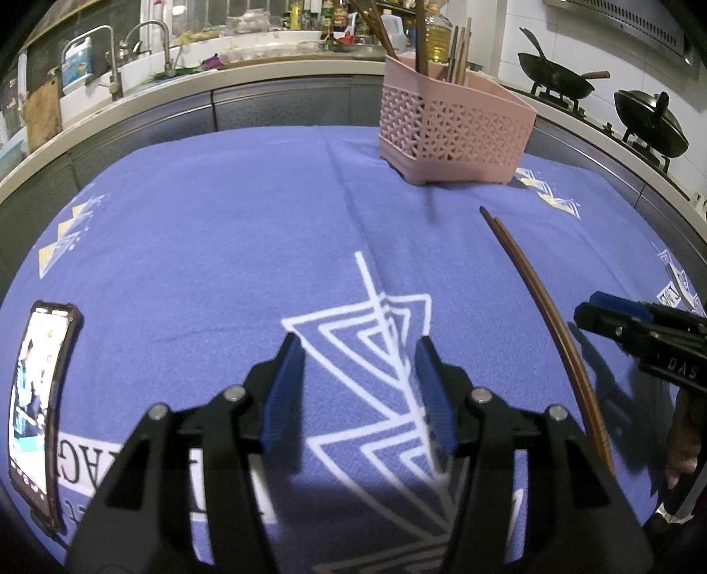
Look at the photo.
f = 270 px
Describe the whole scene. A table in a kitchen is covered with a blue cloth that has white geometric patterns. A pink basket holding long sticks stands at the back of the table, with more brown sticks lying on the right and a phone on the left. Behind the table are a counter with a sink area and bottles, and a stove with dark cookware.
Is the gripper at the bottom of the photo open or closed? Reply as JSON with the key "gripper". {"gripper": "open"}
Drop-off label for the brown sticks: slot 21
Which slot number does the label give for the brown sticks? Slot 21
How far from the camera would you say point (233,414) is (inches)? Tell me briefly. The distance between the lens and point (233,414) is 2.7 inches.
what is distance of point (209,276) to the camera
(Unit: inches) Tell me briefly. Point (209,276) is at a depth of 5.9 inches.
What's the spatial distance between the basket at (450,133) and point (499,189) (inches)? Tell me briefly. The straight-line distance between the basket at (450,133) and point (499,189) is 3.9 inches.
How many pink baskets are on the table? One basket
